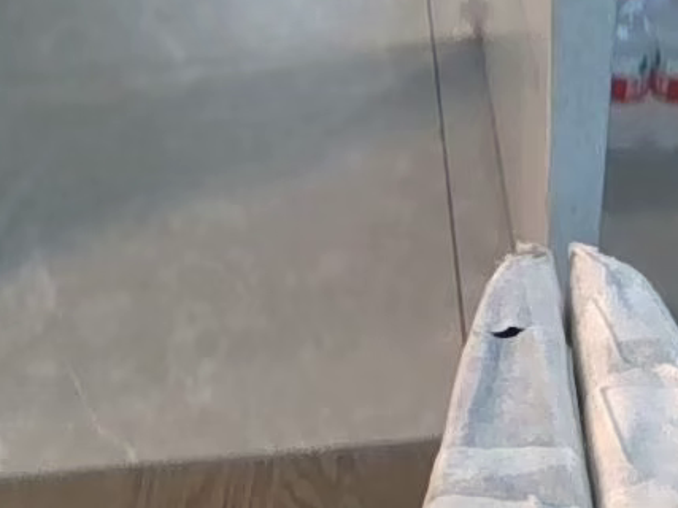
Which lies at a shorter distance from the camera: the spot at pixel x=329, y=318 or the spot at pixel x=332, y=491?
the spot at pixel x=332, y=491

Which is more close to camera, the spot at pixel x=129, y=416 or the spot at pixel x=235, y=51?
the spot at pixel x=129, y=416

how far away is the spot at pixel x=373, y=286 from the camera in this shot
approx. 105.4 cm

What depth would a depth sensor at the camera report for the spot at pixel x=213, y=324?
approx. 104.0 cm

Find the distance between the spot at pixel x=124, y=223 and the camera.
approx. 116.7 cm

